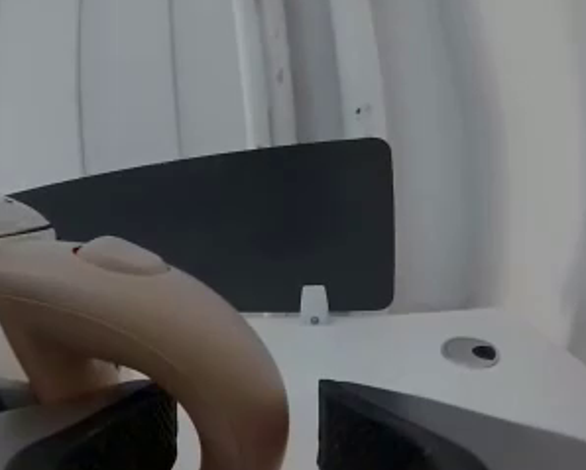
**how far away is the point at 372,264 from the camera in this shot
Round it. Answer in a sentence.**
The distance between the camera and the point at 372,264 comes out to 41 cm.

**Which is farther away in this picture, the point at 463,122 or the point at 372,349? Answer in a sentence.**
Looking at the point at 463,122 and the point at 372,349, the one further back is the point at 463,122.

**How far do you reckon the point at 463,122 is from the point at 435,297? Round it. Answer in a sentence.**
From the point at 463,122 to the point at 435,297 it is 43 cm.

**Estimate depth: the point at 435,297. Round it. Answer in a sentence.**
The camera sees the point at 435,297 at a depth of 72 cm.

**The point at 50,170 is how far from the camera? Round it. Answer in a sentence.**
The distance between the lens and the point at 50,170 is 70 cm.

**How far into the scene is the point at 172,56, counting from the camera? Round it. Answer in a sentence.**
The point at 172,56 has a depth from the camera of 65 cm.

**Can you measure the point at 372,264 to the point at 91,89? Round it. Answer in a sentence.**
In the real scene, the point at 372,264 and the point at 91,89 are separated by 84 cm, point to point.

